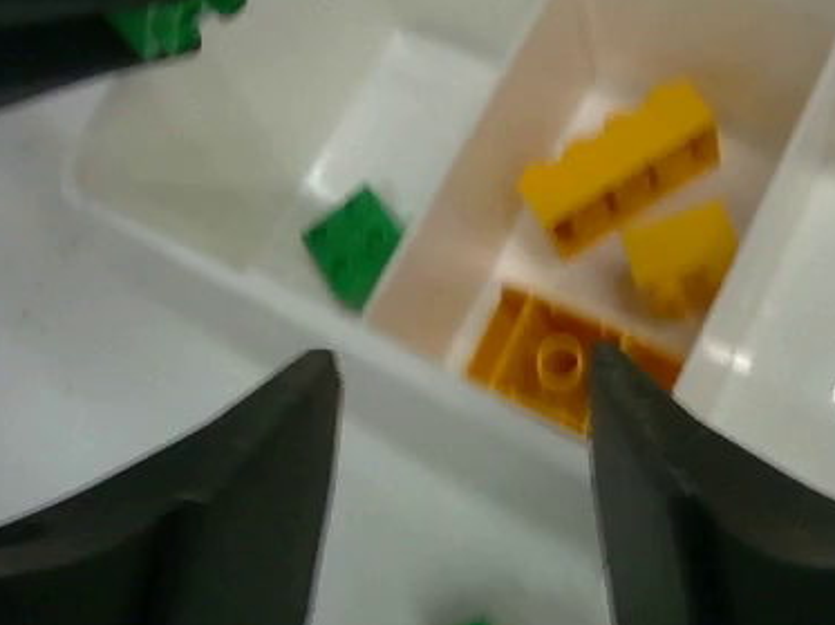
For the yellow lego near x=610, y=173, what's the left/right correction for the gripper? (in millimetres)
Right: 42 mm.

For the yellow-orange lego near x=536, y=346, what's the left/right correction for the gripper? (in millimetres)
Right: 18 mm.

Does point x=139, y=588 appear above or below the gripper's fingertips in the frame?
Below.

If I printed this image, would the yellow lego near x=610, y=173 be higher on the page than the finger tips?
Yes.

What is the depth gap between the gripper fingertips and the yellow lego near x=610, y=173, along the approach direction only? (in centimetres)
About 11.2 cm.

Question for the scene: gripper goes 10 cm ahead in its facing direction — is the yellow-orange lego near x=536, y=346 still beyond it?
No.

